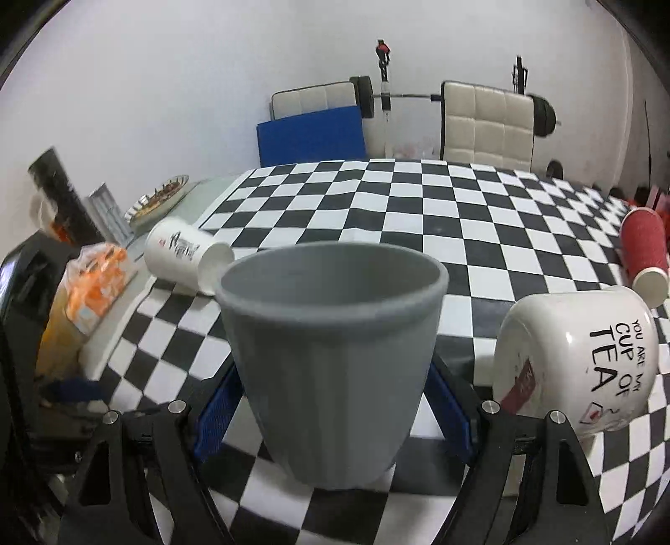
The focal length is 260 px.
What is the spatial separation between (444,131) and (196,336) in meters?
1.068

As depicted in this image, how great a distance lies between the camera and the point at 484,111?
70.8 centimetres

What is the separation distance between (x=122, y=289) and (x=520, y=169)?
1.292 meters

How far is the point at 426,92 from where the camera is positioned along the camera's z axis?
58.86 inches

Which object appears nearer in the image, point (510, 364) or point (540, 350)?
point (540, 350)

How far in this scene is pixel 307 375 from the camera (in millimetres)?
65

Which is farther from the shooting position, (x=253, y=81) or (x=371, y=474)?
(x=253, y=81)

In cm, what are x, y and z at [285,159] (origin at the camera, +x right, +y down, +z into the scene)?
(-20.0, -53.1, 99.7)

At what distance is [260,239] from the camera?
29.5 cm

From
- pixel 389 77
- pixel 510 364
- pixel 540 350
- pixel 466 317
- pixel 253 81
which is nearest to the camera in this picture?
pixel 540 350

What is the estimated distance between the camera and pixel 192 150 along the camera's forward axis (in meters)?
0.635

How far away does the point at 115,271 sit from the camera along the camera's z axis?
26.9cm

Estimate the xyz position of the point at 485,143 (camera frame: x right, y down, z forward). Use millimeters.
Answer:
(615, -566, 792)

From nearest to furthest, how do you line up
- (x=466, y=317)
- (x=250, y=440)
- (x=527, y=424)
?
(x=527, y=424)
(x=250, y=440)
(x=466, y=317)

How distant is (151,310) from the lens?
0.812 ft

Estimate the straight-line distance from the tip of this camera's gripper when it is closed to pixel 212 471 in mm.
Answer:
127

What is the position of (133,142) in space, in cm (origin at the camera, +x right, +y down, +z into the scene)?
(-49.3, -35.1, 42.3)

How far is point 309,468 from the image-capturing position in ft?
0.286

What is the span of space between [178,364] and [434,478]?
0.220 m

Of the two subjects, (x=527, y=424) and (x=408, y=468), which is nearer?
(x=527, y=424)

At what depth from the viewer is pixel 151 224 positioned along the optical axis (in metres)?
0.411

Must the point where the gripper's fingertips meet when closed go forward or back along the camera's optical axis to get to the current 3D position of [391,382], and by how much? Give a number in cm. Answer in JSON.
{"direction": "back", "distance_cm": 5.9}

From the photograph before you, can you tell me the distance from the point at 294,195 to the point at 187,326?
23.5 centimetres

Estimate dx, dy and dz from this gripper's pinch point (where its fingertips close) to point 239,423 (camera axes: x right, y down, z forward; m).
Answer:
(-0.067, 0.062, 0.027)

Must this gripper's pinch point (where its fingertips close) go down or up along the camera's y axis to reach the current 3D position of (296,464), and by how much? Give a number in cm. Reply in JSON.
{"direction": "down", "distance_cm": 3.8}

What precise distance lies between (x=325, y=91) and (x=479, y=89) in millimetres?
653

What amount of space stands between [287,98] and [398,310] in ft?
4.120
